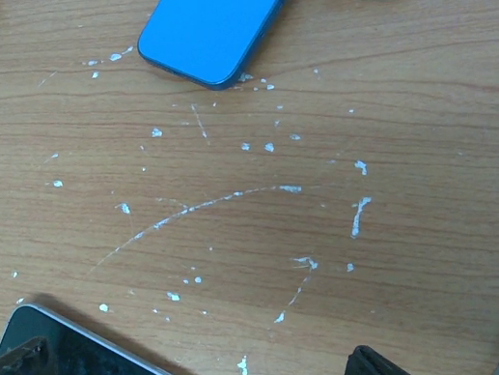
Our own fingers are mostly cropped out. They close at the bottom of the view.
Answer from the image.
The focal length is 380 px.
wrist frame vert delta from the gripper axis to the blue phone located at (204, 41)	Up by 6.9 centimeters.
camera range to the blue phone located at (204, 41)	19.9 centimeters.
